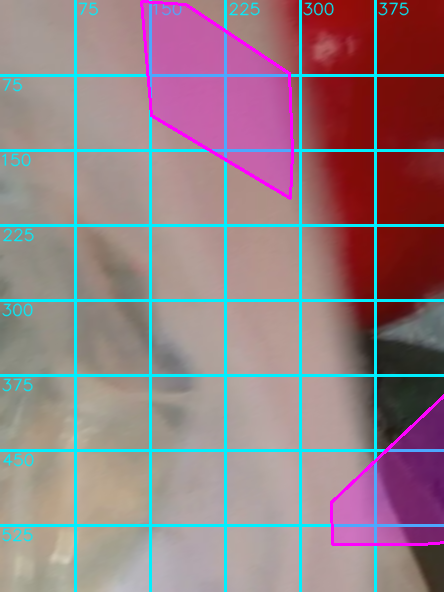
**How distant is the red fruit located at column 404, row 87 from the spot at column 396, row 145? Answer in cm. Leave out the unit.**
0.8

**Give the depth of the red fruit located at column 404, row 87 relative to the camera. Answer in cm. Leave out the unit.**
11.8

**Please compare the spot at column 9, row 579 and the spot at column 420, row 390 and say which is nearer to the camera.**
spot at column 420, row 390

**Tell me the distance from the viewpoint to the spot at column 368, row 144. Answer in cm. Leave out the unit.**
11.9

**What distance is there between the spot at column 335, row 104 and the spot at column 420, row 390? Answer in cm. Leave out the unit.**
4.1

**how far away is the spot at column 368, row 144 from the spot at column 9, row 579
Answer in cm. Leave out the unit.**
18.0

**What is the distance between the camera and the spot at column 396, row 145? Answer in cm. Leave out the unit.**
11.9

